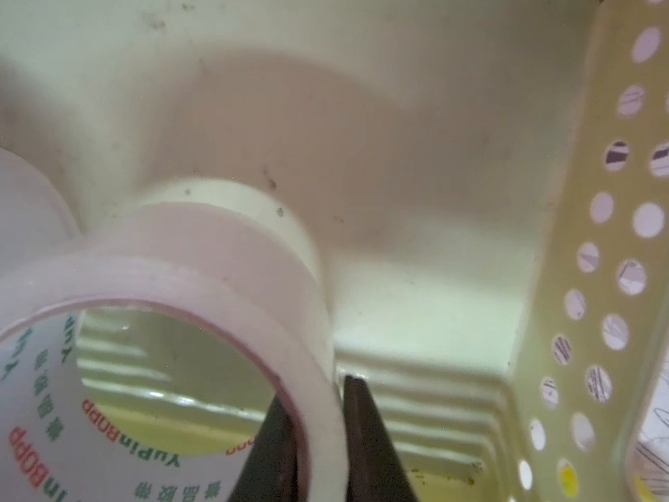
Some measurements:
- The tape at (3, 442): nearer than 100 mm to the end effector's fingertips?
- yes
